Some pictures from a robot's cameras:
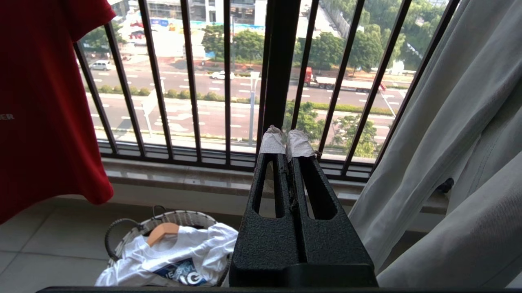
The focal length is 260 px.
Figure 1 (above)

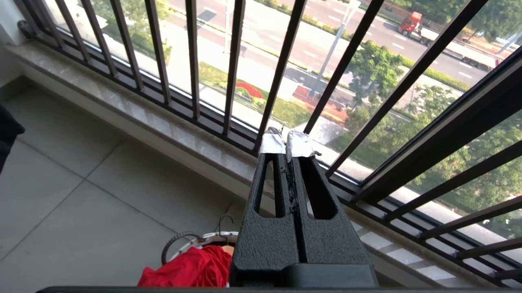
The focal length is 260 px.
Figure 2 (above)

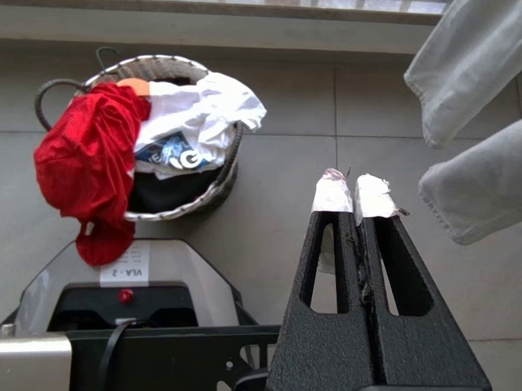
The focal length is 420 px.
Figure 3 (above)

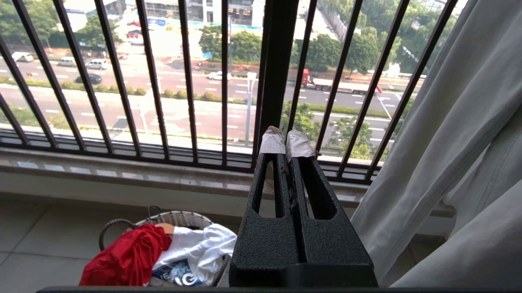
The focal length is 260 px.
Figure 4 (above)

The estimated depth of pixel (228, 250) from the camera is 764 mm.
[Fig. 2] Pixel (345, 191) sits 703 mm from the camera.
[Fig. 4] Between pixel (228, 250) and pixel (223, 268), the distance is 56 mm.
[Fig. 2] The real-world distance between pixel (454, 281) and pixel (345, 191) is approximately 339 mm.
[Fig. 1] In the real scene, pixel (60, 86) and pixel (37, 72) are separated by 36 mm, point to point.
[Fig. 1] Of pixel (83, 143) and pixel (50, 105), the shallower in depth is pixel (50, 105).
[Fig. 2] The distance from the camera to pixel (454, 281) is 651 mm.
